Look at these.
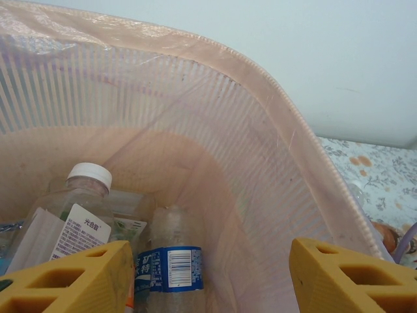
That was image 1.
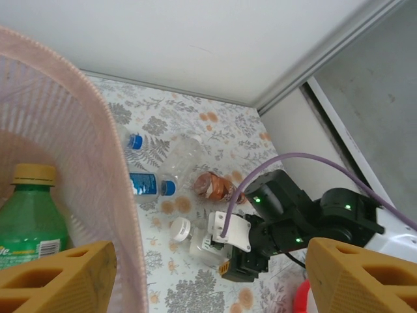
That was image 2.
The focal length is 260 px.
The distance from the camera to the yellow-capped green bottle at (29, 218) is 8in.
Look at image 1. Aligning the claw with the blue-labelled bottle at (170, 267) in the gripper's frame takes 2in to the left and 6in down.
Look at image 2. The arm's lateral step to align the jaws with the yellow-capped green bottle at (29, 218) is 6in to the left.
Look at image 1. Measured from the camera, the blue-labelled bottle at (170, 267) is 10in away.
